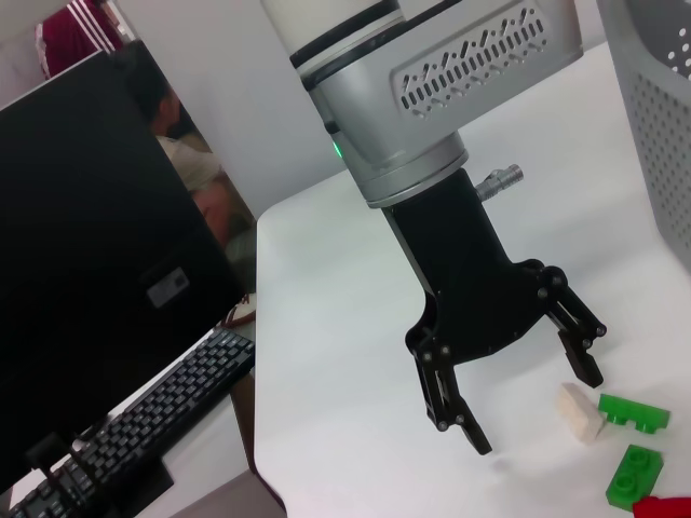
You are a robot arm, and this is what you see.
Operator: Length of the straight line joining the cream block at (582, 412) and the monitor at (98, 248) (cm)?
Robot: 53.3 cm
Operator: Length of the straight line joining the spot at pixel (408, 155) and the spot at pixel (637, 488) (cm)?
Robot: 19.1 cm
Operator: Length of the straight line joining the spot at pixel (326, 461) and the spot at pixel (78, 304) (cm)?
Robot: 40.9 cm
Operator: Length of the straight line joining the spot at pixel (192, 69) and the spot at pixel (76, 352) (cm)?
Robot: 33.7 cm
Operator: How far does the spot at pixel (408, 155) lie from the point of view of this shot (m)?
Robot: 0.279 m
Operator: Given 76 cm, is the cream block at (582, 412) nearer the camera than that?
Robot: Yes
